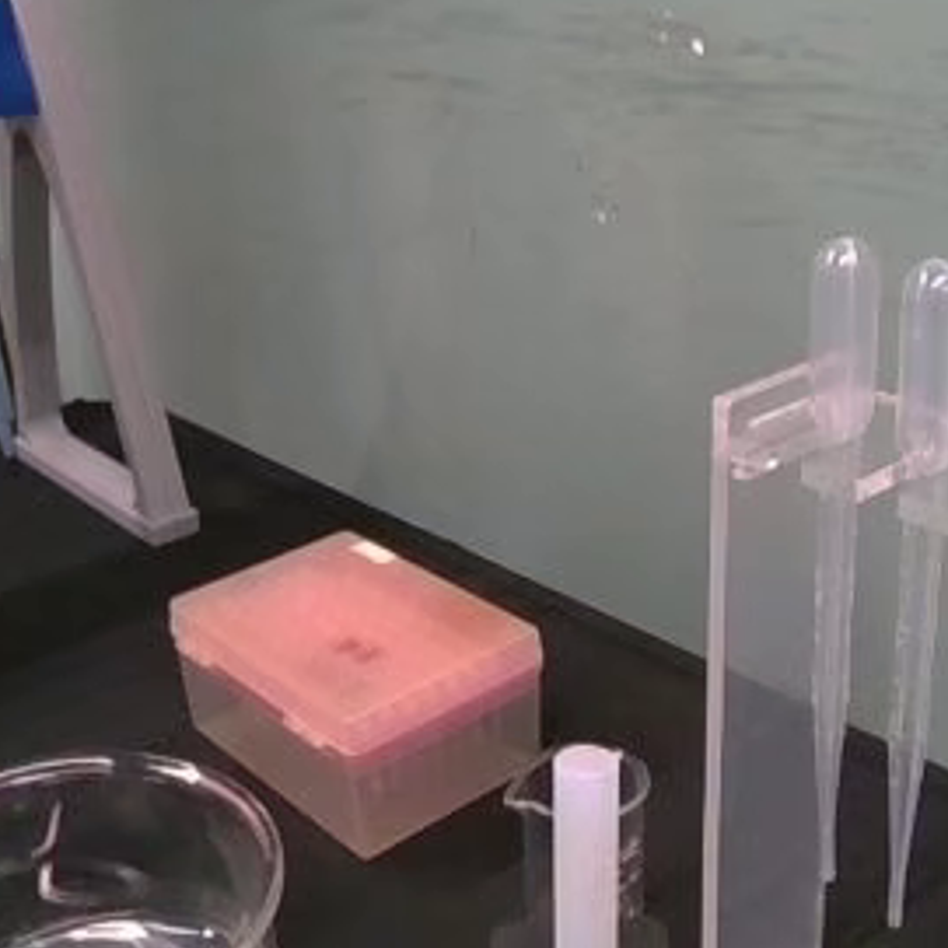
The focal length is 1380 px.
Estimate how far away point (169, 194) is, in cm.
133.2
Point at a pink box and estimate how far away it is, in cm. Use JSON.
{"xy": [358, 680], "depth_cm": 45.4}
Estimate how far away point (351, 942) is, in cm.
41.2
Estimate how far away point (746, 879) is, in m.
0.34
